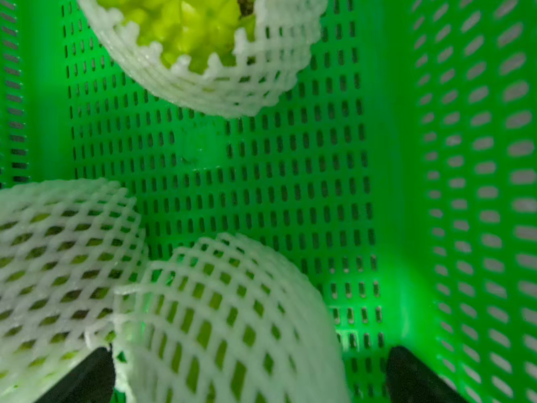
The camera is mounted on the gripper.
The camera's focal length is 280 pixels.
How much more forward travel do the fingers need to be level with the green basket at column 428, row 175?
A) 5.0 centimetres
B) 10.6 centimetres
C) 22.5 centimetres
D) 47.7 centimetres
Answer: A) 5.0 centimetres
Is the target, the green basket, left or right of where the fingers are?
A) right
B) left
Answer: A) right
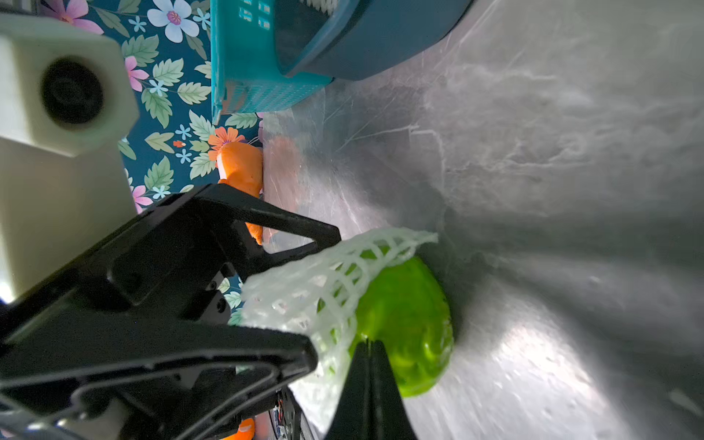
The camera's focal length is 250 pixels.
How much more forward travel do the fingers need to be level with the blue basket at column 250, row 86?
A) 9.0 centimetres
B) 37.1 centimetres
C) 18.3 centimetres
Answer: C) 18.3 centimetres
Is the target, the blue basket at column 250, row 86, left or right of where the fingers are?
A) left
B) right
Answer: A) left
